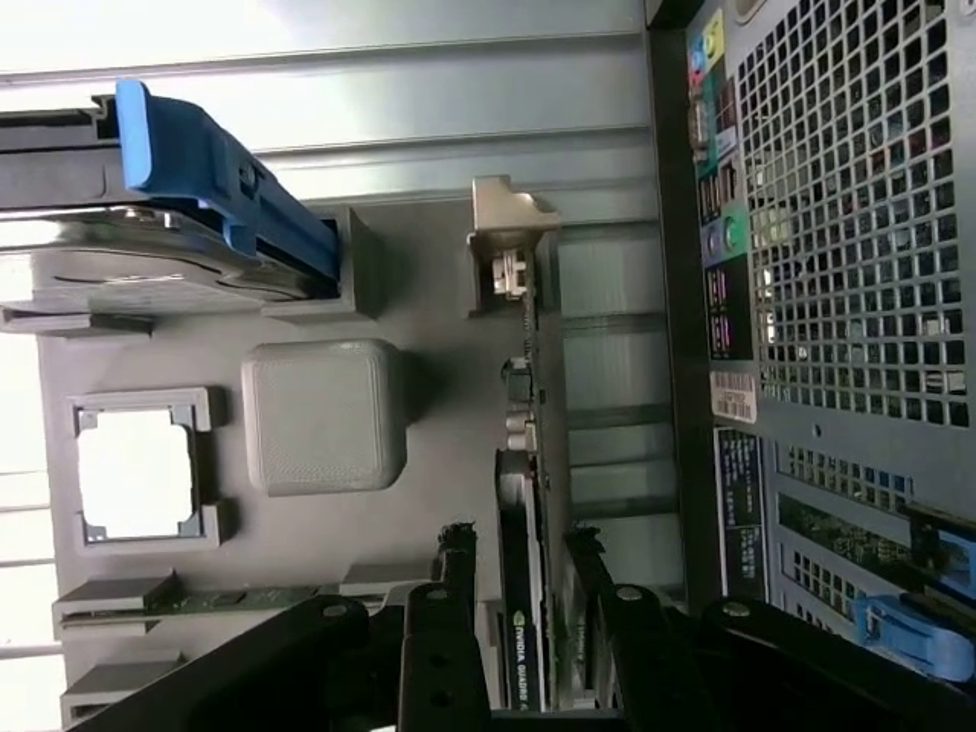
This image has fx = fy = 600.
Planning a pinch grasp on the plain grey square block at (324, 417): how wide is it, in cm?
Measured across, the plain grey square block at (324, 417) comes to 2.9 cm.
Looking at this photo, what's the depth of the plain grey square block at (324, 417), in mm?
Along the camera's viewing axis, the plain grey square block at (324, 417) is 109 mm out.
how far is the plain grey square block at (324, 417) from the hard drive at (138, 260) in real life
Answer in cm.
The hard drive at (138, 260) and the plain grey square block at (324, 417) sit about 5.5 cm from each other.
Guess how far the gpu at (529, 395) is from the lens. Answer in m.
The camera sees the gpu at (529, 395) at a depth of 0.178 m.
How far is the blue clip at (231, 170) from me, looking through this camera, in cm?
The camera is separated from the blue clip at (231, 170) by 11.2 cm.
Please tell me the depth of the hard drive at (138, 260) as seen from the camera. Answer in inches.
Measured from the camera, the hard drive at (138, 260) is 4.9 in away.
